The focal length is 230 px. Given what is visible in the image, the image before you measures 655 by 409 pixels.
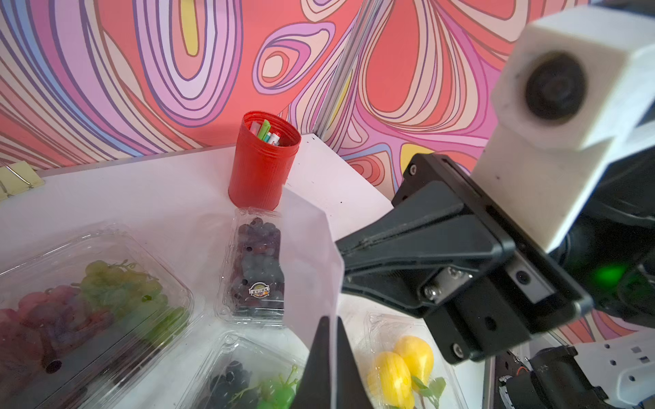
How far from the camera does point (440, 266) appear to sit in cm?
11.0

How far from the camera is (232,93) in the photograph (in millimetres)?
533

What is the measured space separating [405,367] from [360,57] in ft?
2.48

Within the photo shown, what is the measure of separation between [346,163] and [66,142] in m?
0.63

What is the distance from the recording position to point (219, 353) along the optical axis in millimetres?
288

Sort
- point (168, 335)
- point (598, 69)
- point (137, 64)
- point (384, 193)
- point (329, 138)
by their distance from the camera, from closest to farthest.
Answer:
point (598, 69) → point (168, 335) → point (137, 64) → point (384, 193) → point (329, 138)

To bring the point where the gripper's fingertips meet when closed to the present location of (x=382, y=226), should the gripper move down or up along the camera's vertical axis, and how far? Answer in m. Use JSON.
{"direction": "up", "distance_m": 0.038}

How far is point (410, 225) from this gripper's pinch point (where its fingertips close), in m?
0.06

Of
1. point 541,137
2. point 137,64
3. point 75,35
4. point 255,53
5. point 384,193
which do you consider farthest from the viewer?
point 384,193

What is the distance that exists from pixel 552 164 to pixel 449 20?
650mm

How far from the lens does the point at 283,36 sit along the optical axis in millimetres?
542

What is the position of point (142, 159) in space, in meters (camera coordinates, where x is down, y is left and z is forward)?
(-0.075, 0.364, 0.448)

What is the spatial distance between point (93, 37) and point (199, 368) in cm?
44.2

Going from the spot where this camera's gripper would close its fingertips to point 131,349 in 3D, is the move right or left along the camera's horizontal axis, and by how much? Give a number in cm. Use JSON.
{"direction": "left", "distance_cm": 18.9}

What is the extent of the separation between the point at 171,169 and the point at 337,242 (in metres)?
0.47

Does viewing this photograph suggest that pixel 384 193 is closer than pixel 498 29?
No

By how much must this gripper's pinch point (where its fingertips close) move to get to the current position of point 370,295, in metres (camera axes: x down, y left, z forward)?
(0.000, -0.023, 0.033)

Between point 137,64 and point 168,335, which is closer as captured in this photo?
point 168,335

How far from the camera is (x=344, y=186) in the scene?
2.215ft

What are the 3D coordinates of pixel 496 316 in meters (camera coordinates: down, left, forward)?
(0.057, -0.088, 0.120)

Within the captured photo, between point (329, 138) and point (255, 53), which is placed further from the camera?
point (329, 138)

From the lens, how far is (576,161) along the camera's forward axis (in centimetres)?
9.1

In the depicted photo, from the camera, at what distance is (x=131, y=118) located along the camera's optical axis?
41.7 centimetres

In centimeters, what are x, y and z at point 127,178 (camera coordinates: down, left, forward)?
(-3.7, 35.4, 40.1)

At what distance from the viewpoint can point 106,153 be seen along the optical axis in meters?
0.42

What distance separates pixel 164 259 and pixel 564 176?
1.401ft

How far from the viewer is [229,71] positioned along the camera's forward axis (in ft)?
1.63
